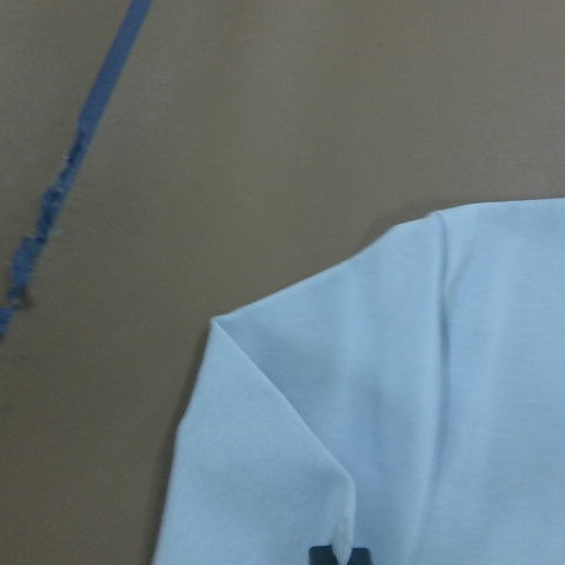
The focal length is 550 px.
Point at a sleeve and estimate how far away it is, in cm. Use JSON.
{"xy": [305, 436], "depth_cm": 20.2}
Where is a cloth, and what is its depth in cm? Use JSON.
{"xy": [454, 397], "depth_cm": 21.7}
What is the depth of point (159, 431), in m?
0.21
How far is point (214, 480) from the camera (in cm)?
19.6
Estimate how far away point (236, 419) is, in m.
0.20
